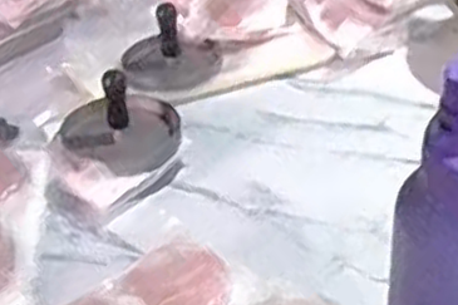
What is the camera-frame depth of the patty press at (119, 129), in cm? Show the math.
Edges: (80, 106), (165, 164)
Real size parallel to the image plane: about 9.8 cm
Size in pixels = sqrt((165 - 80)^2 + (164 - 106)^2) = 103 px
Focal length: about 910 px
Depth = focal length * real size / size in pixels = 910 * 9.8 / 103 = 86.6 cm
